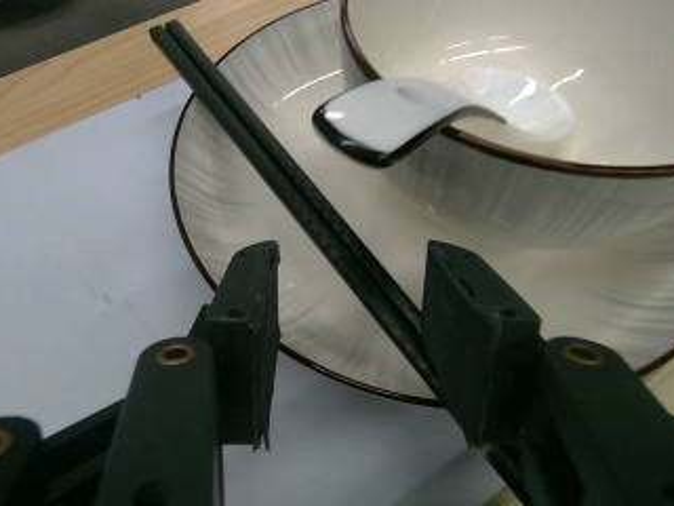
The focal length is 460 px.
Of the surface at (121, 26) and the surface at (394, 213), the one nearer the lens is the surface at (394, 213).
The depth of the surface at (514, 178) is 0.098 m.
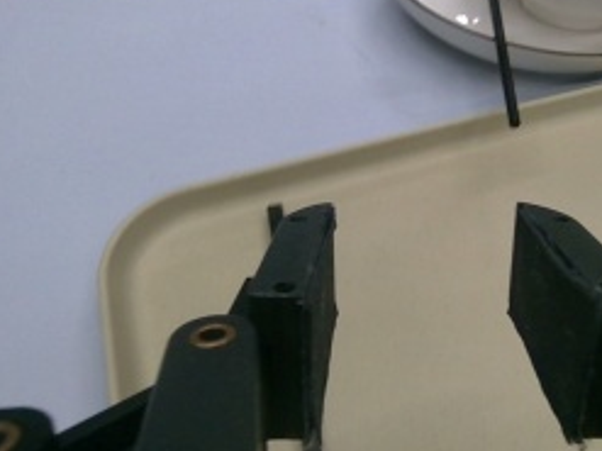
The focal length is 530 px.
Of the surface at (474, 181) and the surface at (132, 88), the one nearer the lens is the surface at (474, 181).
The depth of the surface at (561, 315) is 0.078 m.
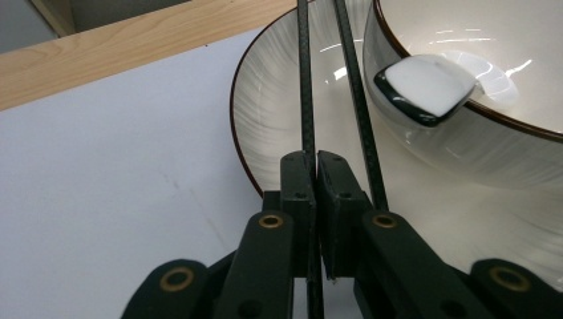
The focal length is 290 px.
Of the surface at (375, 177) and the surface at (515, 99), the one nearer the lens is the surface at (375, 177).
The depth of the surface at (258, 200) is 0.143 m.
